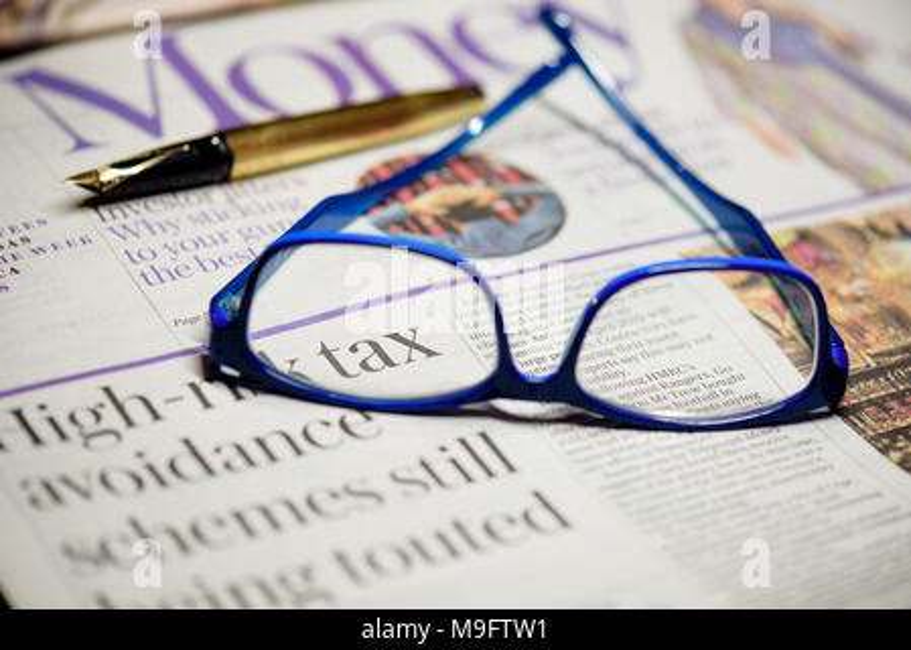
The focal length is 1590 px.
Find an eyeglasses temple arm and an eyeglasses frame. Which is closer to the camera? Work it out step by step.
Eyeglasses temple arm: pixel (380, 191), depth ≈ 40.5 cm
Eyeglasses frame: pixel (508, 372), depth ≈ 34.4 cm
Depths: 34.4 < 40.5
Answer: eyeglasses frame
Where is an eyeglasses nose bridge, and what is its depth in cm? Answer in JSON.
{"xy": [536, 382], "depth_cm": 34.5}
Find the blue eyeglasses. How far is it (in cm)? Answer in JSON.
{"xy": [465, 338], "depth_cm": 36.3}
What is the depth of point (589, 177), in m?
0.424
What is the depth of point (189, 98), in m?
0.434
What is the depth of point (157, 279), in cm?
37.1
